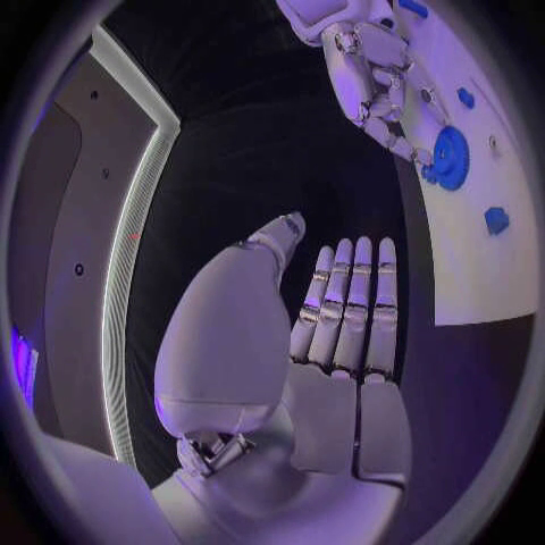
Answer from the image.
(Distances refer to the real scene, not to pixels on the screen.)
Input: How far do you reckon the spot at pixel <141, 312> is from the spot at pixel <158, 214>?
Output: Approximately 24.4 inches
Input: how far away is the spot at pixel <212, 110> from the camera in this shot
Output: Approximately 42.3 inches
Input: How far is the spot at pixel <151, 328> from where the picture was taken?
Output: Approximately 31.8 inches
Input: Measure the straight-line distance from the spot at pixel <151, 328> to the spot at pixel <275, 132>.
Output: Approximately 50.3 inches
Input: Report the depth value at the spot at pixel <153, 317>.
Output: Approximately 32.1 inches
